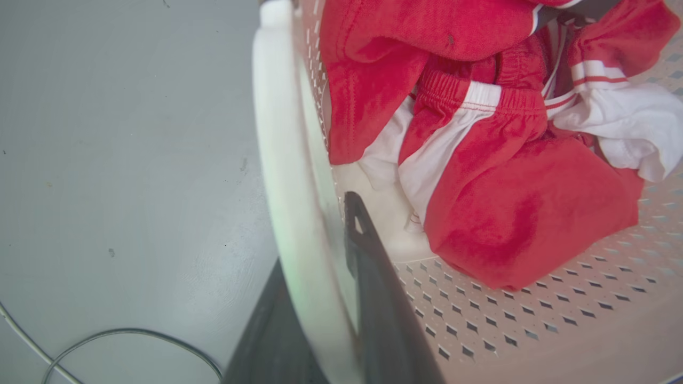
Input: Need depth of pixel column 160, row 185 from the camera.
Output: ~0.399 m
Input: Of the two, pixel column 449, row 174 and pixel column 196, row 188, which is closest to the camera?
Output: pixel column 449, row 174
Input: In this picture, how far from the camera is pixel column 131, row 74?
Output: ~0.388 m
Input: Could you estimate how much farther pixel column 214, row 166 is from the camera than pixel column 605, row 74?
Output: ~0.213 m
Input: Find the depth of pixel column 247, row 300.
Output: ~0.412 m
